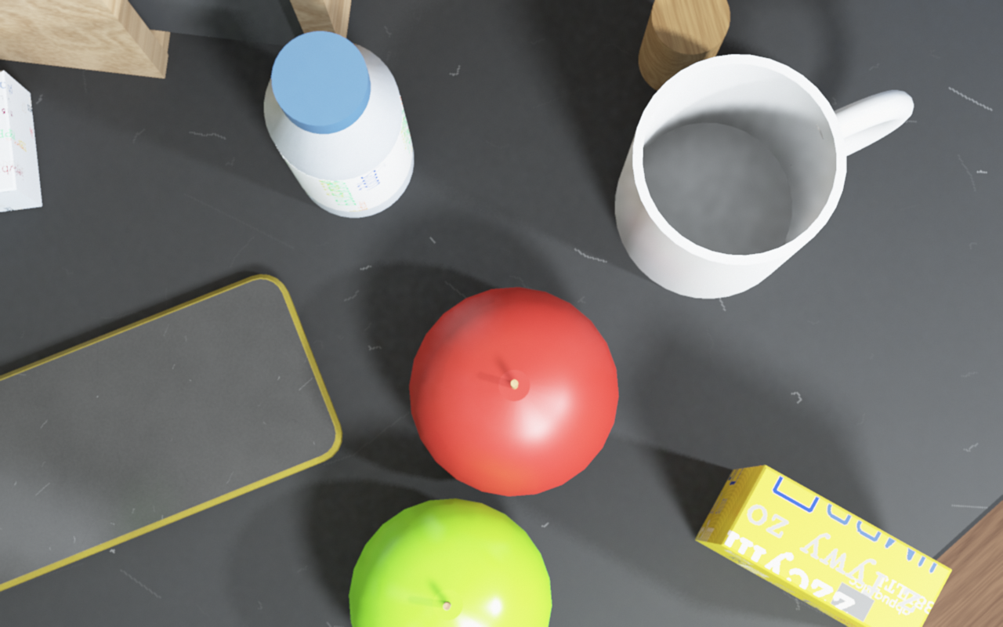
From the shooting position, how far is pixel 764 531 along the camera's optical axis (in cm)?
58.8

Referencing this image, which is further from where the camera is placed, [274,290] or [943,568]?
[274,290]

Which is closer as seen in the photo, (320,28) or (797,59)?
(320,28)

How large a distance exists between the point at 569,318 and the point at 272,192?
136 millimetres

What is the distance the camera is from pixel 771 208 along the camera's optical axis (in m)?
0.680

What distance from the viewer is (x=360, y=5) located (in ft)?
2.274

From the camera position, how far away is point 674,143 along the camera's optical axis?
68.3 centimetres

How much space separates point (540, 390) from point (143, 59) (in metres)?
0.196

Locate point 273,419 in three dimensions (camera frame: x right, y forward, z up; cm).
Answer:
(-8.5, 66.8, -4.0)

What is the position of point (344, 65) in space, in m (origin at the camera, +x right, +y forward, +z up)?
(-0.049, 0.557, 0.077)

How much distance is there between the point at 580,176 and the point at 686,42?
8.0 cm

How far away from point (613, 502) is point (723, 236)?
0.109 metres

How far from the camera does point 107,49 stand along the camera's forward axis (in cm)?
65.3

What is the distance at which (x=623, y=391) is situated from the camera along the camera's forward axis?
26.66 inches

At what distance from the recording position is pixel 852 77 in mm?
690

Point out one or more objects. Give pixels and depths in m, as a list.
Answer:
- mug (738, 172): 0.682 m
- cylinder (681, 37): 0.627 m

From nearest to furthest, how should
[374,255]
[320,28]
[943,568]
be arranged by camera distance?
[943,568]
[320,28]
[374,255]

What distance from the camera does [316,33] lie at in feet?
1.829
